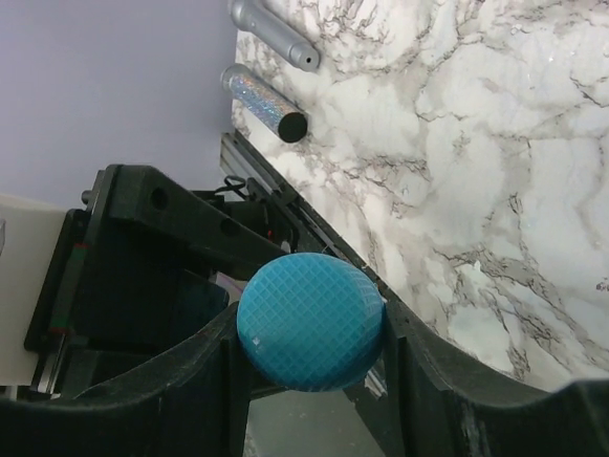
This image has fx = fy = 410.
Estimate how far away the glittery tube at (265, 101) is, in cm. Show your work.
Real size ≈ 4.0 cm
Endpoints: (254, 114), (275, 91)
Apparent size = √((275 - 254)² + (114 - 91)²) = 31 px
Distance from the camera = focal length · real size / apparent size = 410 · 4.0 / 31 = 52.9 cm
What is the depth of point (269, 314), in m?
0.110
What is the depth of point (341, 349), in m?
0.107
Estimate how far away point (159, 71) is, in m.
0.702
